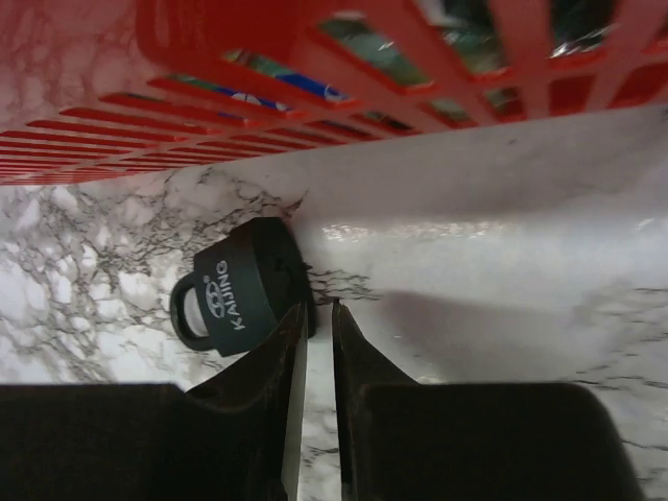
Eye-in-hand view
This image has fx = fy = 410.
Question: Tell me how much more distant the point at 220,225 is than the point at 385,327.
Answer: about 0.044 m

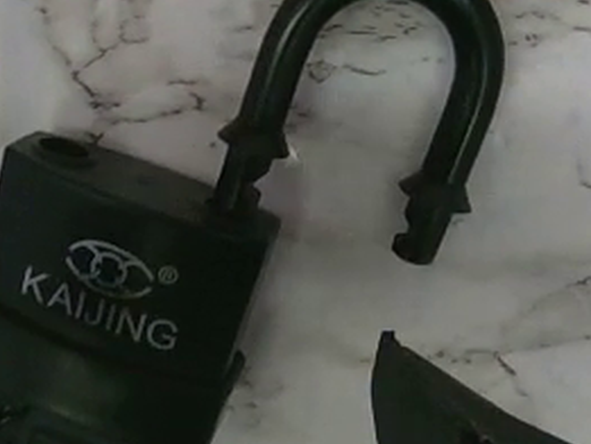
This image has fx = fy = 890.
Question: Tell me how much more distant the point at 234,397 is than the point at 141,248.
Answer: about 0.038 m

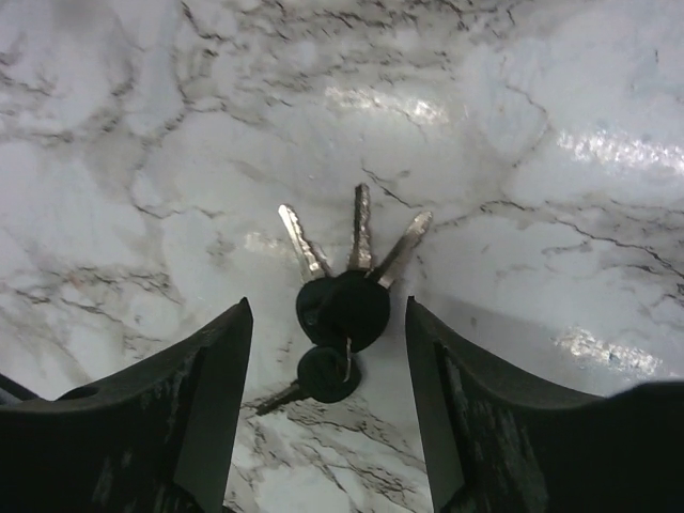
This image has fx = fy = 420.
Question: Tell me how much more distant the point at 257,195 is than the point at 635,402.
Answer: about 0.153 m

